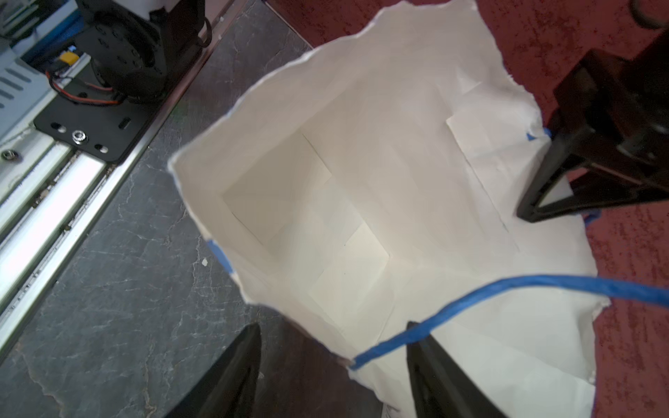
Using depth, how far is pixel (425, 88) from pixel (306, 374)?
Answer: 14.6 in
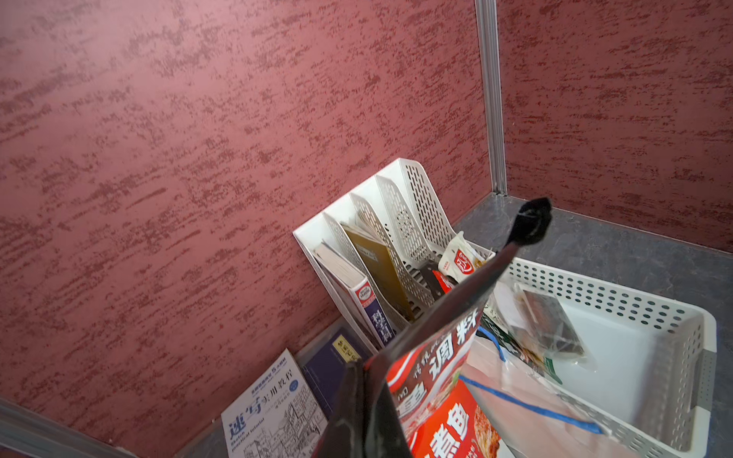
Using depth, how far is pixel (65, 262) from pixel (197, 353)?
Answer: 10.9 in
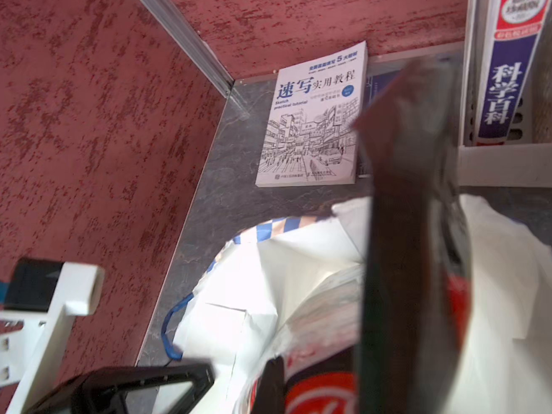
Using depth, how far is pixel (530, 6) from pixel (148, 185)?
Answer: 23.8 in
